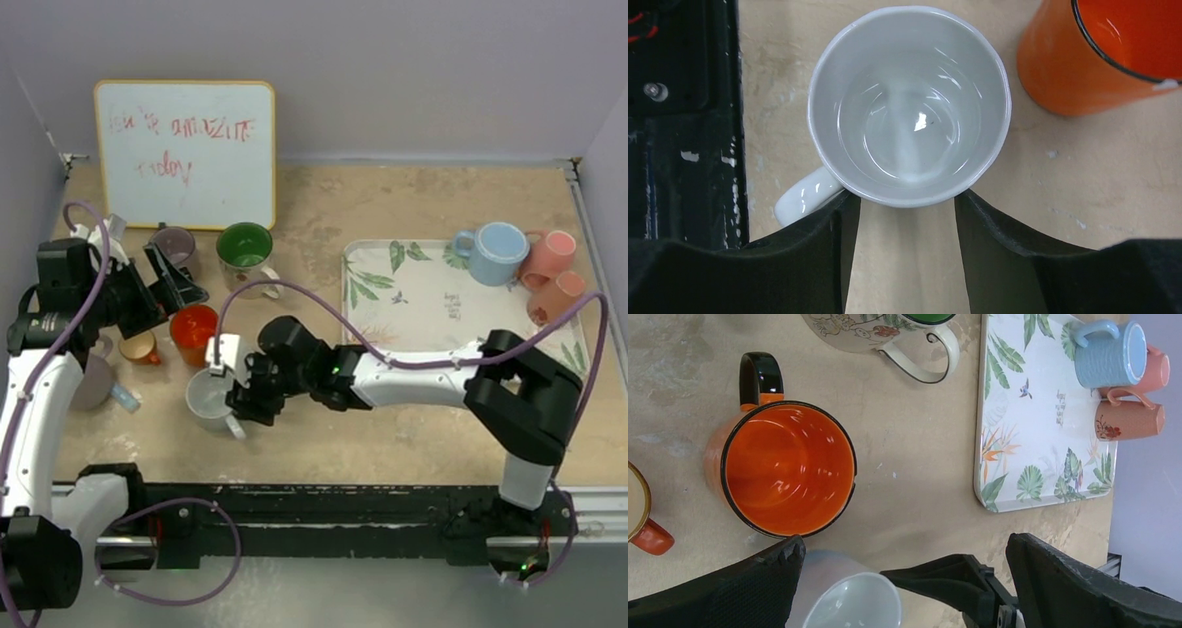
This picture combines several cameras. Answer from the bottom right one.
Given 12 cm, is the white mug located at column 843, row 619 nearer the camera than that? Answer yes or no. no
